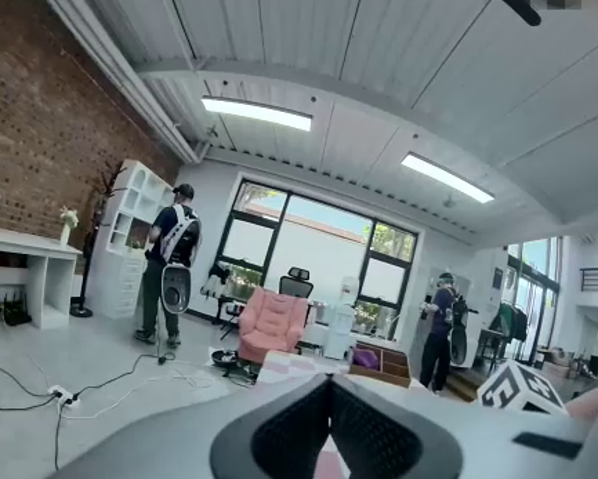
Depth to the surface at (514, 325), please. Measure in m. Number only.
Answer: 2.79
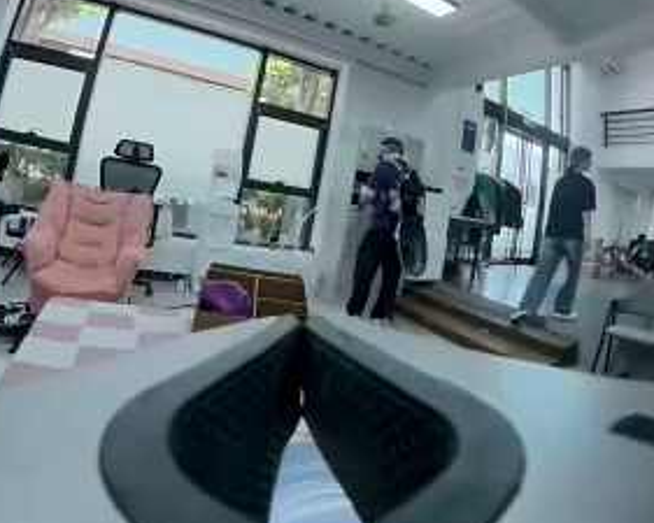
Depth to the surface at (520, 29), please. Measure in m. Number only.
Answer: 2.62
